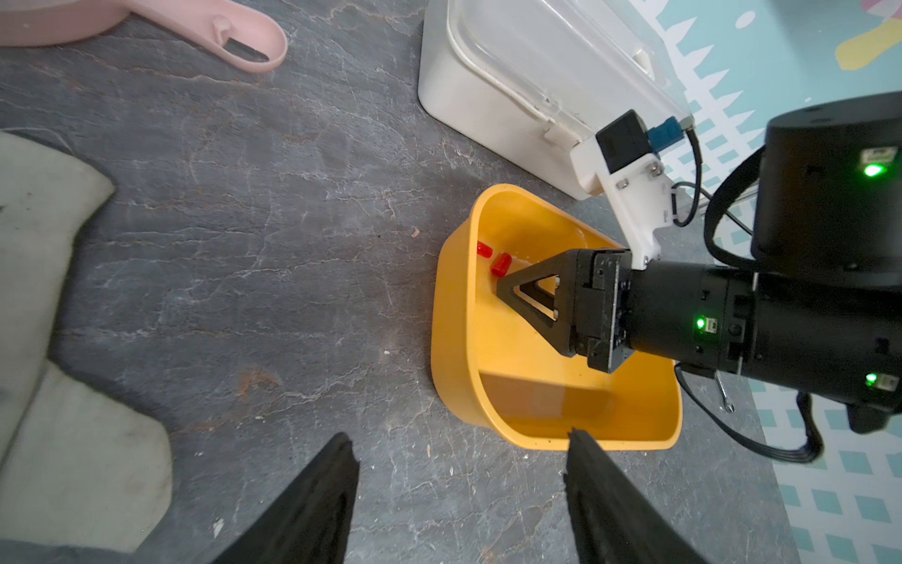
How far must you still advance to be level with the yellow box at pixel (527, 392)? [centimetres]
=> 13.2 cm
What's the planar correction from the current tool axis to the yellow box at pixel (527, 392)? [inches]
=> Right 2.4 in; down 4.5 in
